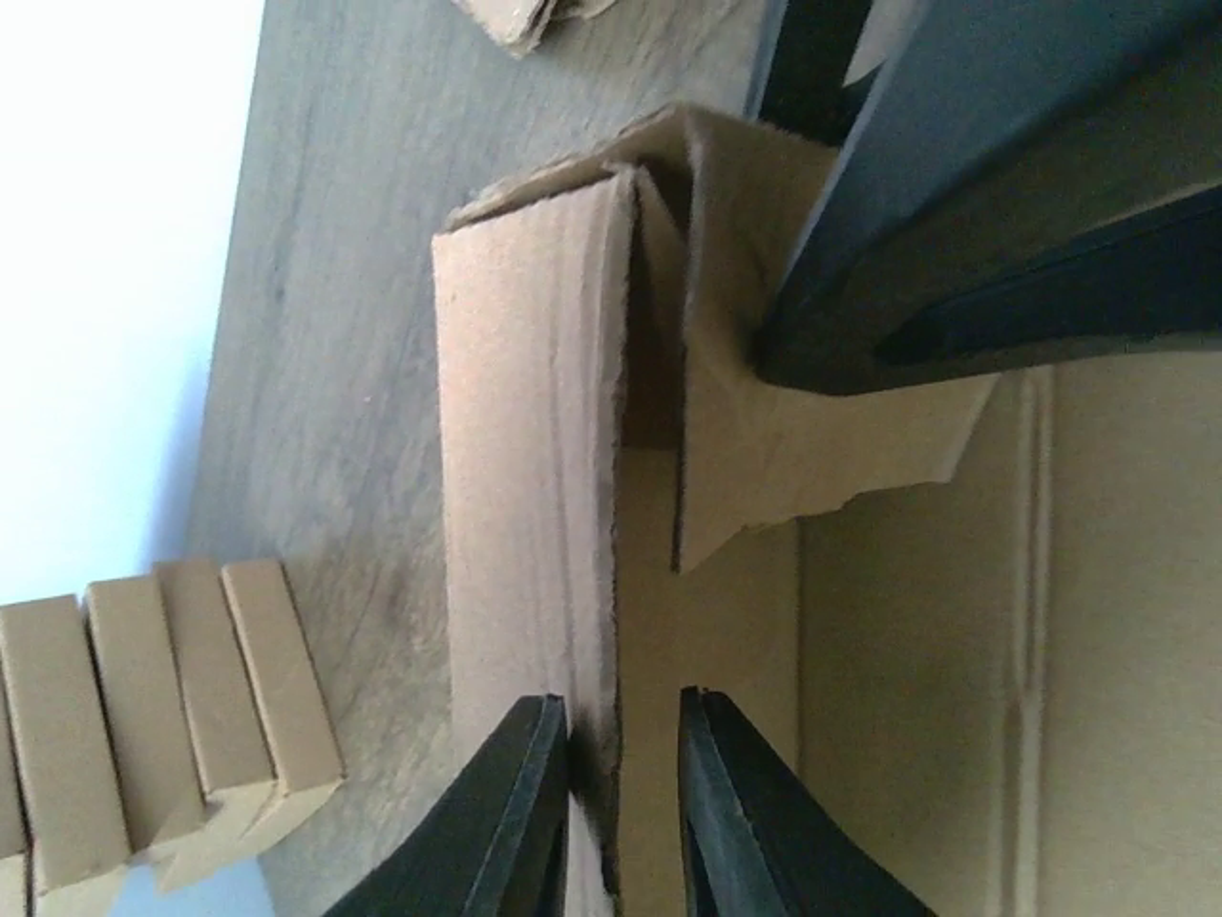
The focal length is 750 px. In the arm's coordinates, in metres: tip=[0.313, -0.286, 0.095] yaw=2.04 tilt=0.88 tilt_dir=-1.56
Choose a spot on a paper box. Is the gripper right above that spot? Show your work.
Paper box: at (65, 765)
Going straight down, the gripper lands at: (623, 737)
Offset right in the image: about -0.333 m
Offset up in the image: about -0.115 m
Image right, in the arm's axes = (cos(yaw), sin(yaw)) = (cos(2.04), sin(2.04)) = (-0.452, 0.892)
Image up, in the arm's axes = (-sin(yaw), cos(yaw)) = (-0.892, -0.452)
Move = offset right * image right + offset up * image up = -0.333 * (-0.452, 0.892) + (-0.115) * (-0.892, -0.452) = (0.253, -0.245) m
New position = tip + move = (0.313, -0.286) + (0.253, -0.245) = (0.566, -0.531) m
Distance to move = sqrt(0.253^2 + (-0.245)^2) = 0.352 m
Lined up (within 0.02 m)? 0.352 >= 0.02, so no
